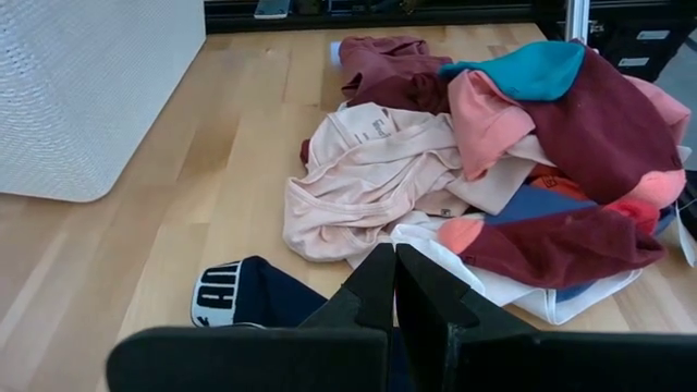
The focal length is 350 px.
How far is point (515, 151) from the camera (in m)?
0.275
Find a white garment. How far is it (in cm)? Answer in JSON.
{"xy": [504, 292], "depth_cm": 23.5}
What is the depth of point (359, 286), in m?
0.074
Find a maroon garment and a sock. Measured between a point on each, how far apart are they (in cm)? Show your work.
Maroon garment: at (603, 132), depth ~ 26.4 cm
Sock: at (558, 250), depth ~ 23.6 cm
Gap across the image ~ 10.0 cm
Depth gap = 26.4 - 23.6 = 2.8 cm
Distance = sqrt(gap across the image**2 + depth gap**2) = sqrt(10.0**2 + 2.8**2) = 10.4 cm
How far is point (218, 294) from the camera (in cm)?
27.0
